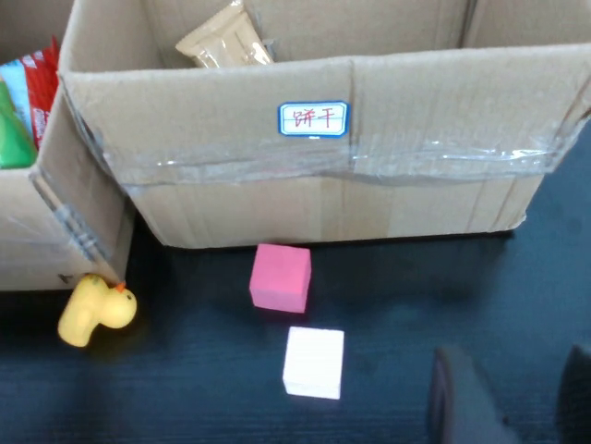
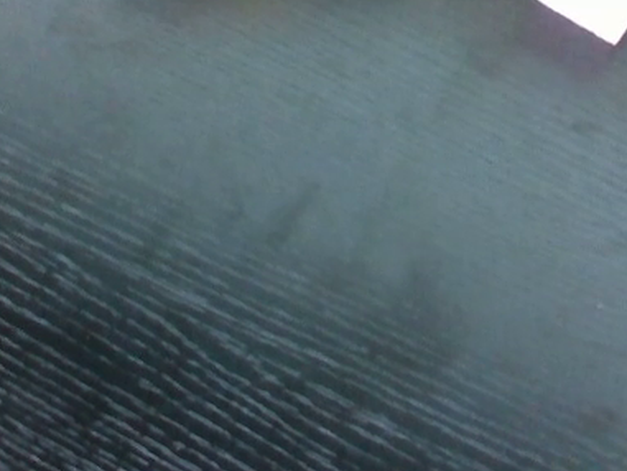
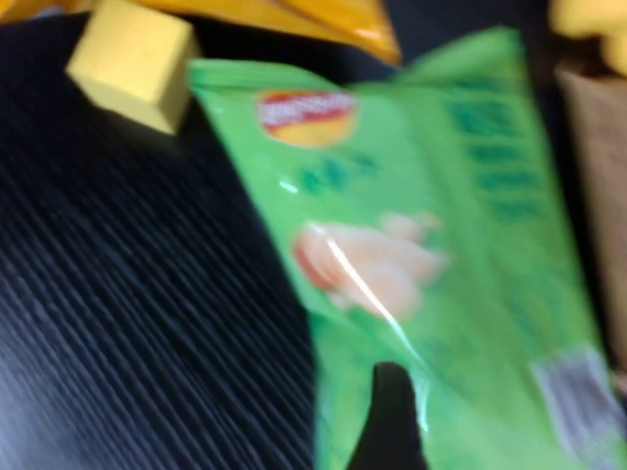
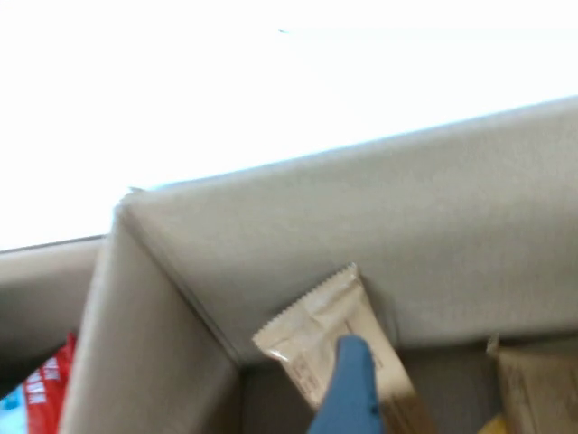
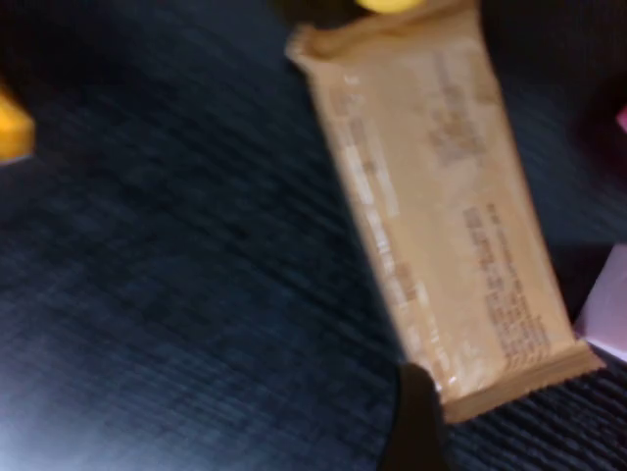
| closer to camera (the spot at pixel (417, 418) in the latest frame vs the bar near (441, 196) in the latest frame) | the spot at pixel (417, 418) in the latest frame |
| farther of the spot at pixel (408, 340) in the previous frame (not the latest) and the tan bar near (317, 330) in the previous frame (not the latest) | the spot at pixel (408, 340) in the previous frame (not the latest) |
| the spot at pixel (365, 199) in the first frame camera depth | 392 millimeters |
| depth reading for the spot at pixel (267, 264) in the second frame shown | 337 millimeters |
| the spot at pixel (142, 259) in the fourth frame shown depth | 279 millimeters |
